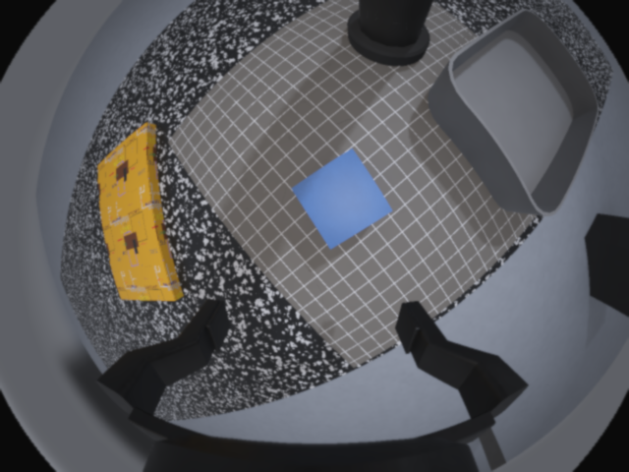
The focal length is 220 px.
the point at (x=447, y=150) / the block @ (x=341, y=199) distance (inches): 5.0
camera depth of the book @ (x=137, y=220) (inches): 8.9
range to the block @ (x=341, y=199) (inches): 5.8
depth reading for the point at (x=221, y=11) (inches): 7.0
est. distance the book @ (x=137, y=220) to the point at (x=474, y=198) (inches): 16.0
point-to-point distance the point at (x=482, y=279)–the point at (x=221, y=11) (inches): 19.8
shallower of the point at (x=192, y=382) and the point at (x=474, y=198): point at (x=474, y=198)
